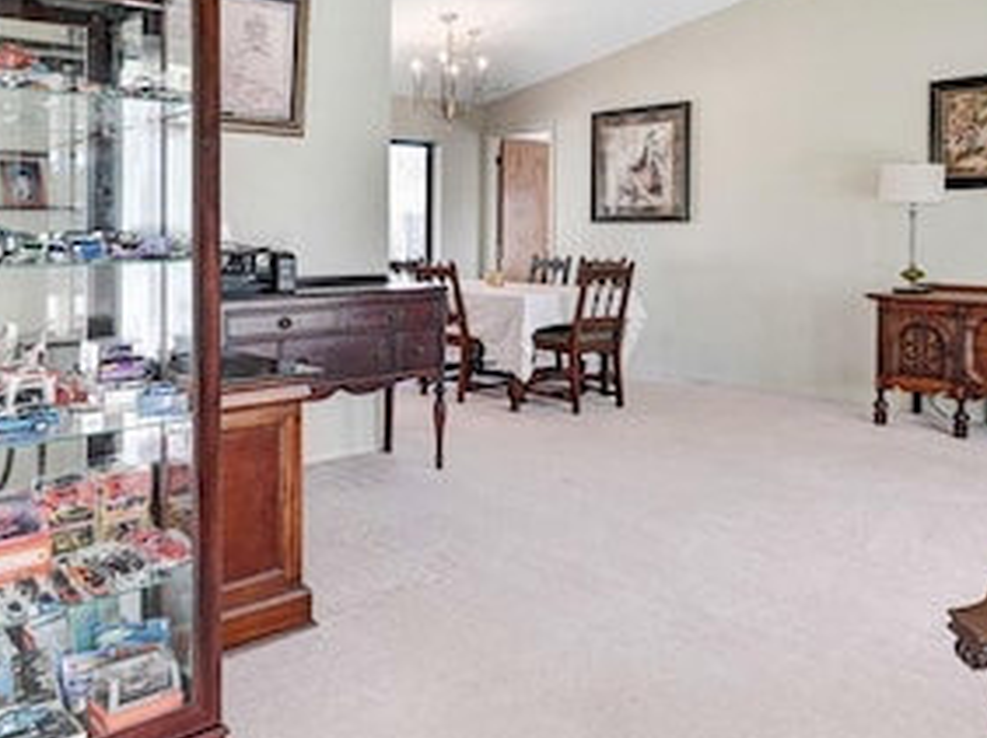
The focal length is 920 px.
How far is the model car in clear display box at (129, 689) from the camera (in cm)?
185.1
